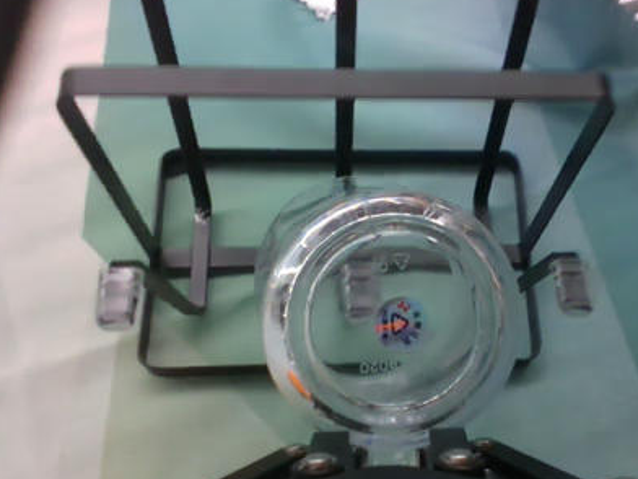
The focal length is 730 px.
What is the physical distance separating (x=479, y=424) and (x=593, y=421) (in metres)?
0.06

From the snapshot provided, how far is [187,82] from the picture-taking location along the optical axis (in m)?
0.25

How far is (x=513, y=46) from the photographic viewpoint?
1.029ft

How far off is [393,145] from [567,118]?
10.8 centimetres

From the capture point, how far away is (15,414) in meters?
0.38

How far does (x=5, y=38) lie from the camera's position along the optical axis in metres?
0.46

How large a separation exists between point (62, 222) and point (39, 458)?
0.12m

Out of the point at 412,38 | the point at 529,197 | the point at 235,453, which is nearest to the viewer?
the point at 235,453

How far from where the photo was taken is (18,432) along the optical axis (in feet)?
1.23

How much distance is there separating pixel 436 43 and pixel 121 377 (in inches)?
10.45

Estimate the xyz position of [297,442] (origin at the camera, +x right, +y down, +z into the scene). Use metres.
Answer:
(-0.010, 0.100, 0.366)

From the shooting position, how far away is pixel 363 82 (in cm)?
24.9

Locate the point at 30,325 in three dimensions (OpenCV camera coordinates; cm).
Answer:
(-14.5, 4.3, 39.4)

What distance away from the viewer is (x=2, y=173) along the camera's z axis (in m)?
0.43

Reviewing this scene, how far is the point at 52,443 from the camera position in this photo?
0.37 meters

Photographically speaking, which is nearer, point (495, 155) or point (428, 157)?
point (495, 155)

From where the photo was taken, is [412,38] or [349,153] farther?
[412,38]

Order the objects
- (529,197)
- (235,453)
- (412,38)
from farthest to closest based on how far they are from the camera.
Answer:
(412,38) > (529,197) > (235,453)

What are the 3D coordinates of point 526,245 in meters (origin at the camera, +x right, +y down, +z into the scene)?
(0.109, 0.003, 0.380)

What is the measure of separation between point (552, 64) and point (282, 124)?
169mm

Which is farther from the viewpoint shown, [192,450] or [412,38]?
[412,38]

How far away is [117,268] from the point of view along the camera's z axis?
0.25 meters

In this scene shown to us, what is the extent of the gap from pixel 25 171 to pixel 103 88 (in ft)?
0.65
